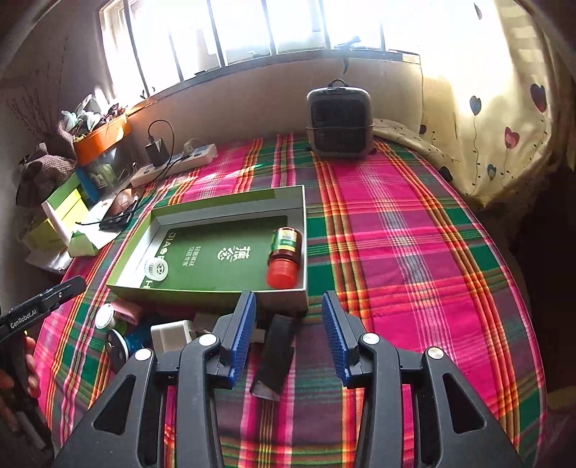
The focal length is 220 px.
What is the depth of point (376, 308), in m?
0.181
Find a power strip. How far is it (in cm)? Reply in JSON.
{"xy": [173, 164], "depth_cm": 47.2}
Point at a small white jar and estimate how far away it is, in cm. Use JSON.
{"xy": [157, 269], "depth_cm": 22.9}
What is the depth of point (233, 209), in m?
0.295
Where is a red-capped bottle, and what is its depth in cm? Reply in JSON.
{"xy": [284, 258], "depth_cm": 20.1}
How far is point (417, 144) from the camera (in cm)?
38.5
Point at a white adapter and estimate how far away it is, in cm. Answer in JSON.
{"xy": [169, 337], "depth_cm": 16.3}
